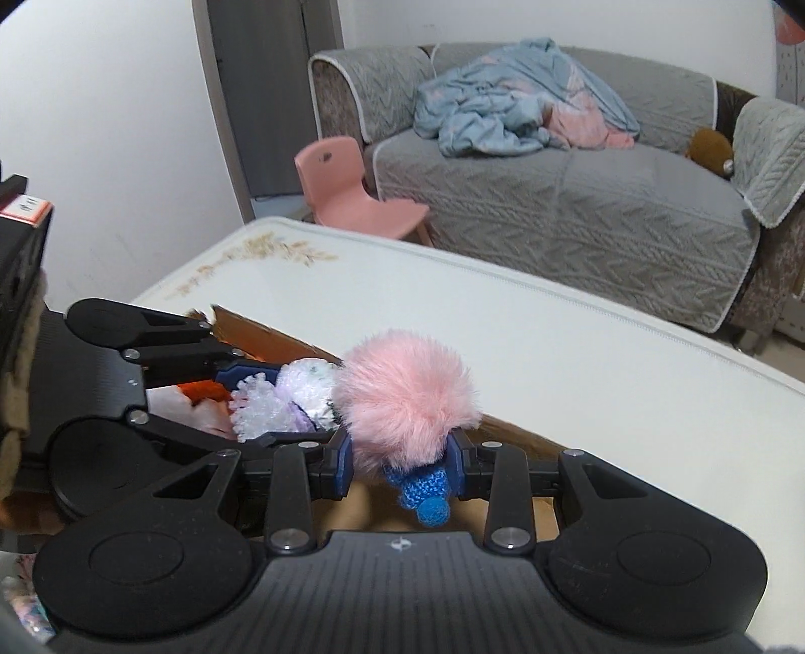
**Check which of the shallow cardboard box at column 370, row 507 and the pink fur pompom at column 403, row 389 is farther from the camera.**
The shallow cardboard box

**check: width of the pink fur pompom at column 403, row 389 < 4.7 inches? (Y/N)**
Y

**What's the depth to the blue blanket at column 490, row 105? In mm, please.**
Roughly 947 millimeters

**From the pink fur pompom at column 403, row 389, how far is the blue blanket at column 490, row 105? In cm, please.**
Roughly 113.4 centimeters

